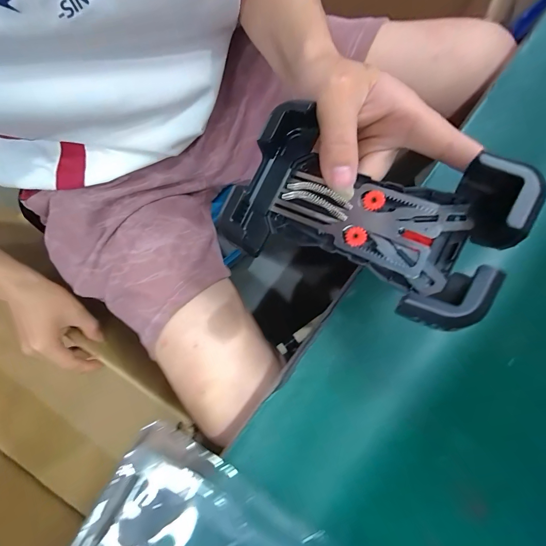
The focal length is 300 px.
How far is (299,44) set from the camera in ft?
0.721

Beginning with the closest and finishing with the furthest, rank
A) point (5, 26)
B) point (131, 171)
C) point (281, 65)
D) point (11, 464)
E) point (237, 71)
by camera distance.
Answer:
point (5, 26)
point (281, 65)
point (131, 171)
point (237, 71)
point (11, 464)

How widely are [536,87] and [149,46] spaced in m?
0.508

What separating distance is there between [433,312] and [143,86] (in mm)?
305

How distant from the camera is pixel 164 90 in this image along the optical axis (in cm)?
29.2

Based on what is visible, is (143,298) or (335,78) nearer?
(335,78)

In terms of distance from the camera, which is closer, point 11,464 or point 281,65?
point 281,65

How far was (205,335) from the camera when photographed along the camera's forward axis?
0.277m

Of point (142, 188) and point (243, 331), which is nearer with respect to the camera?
point (243, 331)

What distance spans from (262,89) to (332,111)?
0.249 m

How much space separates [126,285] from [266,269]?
0.729 meters

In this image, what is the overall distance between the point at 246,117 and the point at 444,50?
0.740 feet

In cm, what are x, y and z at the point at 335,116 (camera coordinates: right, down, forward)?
(3.5, -9.0, 17.5)

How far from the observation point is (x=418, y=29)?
0.316 meters

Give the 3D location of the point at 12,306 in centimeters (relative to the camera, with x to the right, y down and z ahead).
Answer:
(-30.2, 3.9, 32.9)

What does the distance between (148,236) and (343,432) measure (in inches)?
10.48

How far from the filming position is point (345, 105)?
0.579 feet

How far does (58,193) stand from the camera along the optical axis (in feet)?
1.057

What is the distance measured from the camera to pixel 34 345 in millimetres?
324

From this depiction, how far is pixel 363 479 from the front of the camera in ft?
0.757

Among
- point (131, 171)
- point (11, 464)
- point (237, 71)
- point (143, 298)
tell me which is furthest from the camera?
point (11, 464)

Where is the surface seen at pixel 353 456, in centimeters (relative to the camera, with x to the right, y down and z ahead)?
(5.9, 13.7, 23.6)

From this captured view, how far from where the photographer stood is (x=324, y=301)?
0.964 m
